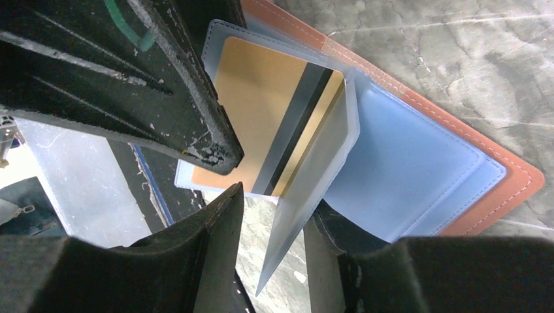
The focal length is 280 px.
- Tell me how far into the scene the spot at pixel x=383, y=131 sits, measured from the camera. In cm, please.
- 12.4 centimetres
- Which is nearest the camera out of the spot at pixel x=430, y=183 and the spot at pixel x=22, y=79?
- the spot at pixel x=22, y=79
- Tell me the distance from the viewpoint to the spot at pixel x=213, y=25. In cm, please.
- 10.9 centimetres
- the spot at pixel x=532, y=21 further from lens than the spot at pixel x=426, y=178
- no
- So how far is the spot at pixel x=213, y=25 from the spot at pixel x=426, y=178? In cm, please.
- 10.9 centimetres
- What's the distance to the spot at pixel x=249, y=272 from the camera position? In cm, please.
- 23.6 centimetres
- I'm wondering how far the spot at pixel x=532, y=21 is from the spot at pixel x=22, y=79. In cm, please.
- 15.6 centimetres
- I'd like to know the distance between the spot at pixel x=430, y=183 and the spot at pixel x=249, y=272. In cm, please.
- 16.9 centimetres
